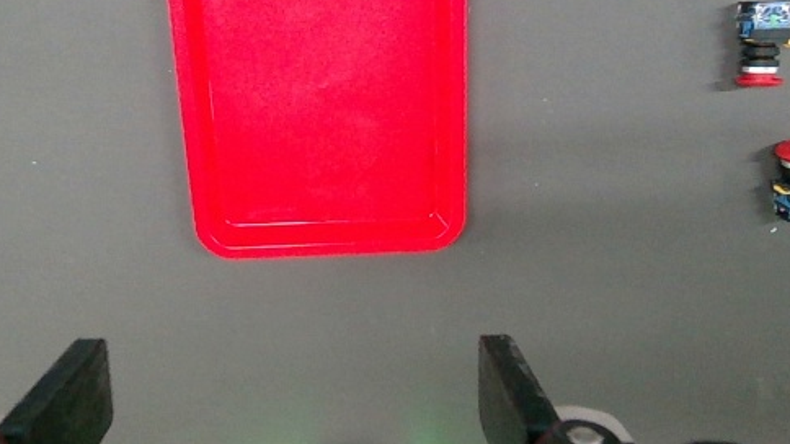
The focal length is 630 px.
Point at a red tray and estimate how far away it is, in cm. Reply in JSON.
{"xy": [323, 75], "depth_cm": 60.6}
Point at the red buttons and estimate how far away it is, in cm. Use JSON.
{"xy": [759, 41], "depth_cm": 57.0}
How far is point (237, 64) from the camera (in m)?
0.604
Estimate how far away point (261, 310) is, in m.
0.675
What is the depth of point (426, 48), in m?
0.597
